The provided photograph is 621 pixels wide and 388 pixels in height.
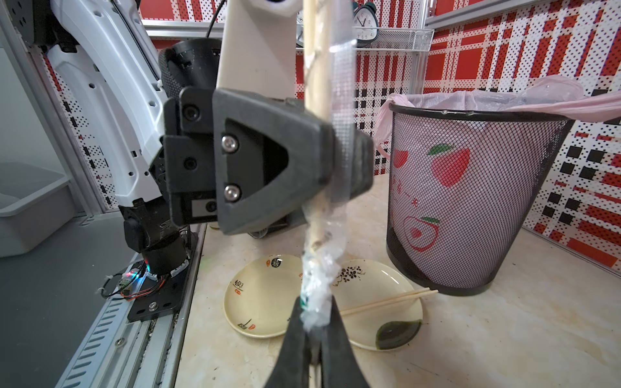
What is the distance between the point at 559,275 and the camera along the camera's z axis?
1.277ft

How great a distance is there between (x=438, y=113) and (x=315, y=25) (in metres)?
0.252

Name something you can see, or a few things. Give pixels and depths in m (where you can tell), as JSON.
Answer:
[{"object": "crumpled wrapper", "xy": [319, 286]}, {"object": "chopsticks", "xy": [317, 67], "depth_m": 0.065}]

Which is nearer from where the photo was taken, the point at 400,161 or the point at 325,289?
the point at 325,289

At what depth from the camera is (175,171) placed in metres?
0.110

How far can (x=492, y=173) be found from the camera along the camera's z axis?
0.267 meters

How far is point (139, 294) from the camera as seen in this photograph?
35.4cm

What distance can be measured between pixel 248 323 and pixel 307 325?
0.289m

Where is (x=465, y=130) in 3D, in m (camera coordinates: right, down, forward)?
(0.180, -0.066, 0.256)

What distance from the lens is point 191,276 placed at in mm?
404

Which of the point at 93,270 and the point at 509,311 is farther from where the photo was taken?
the point at 93,270

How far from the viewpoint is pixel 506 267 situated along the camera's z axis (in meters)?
0.411

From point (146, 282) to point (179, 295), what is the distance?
76 mm

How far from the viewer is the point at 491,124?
24.2 centimetres

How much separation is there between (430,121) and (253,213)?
0.891ft

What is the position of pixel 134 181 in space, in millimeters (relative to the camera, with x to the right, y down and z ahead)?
(-261, -12, 318)

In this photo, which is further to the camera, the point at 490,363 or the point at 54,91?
the point at 54,91

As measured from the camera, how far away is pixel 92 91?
0.911 ft
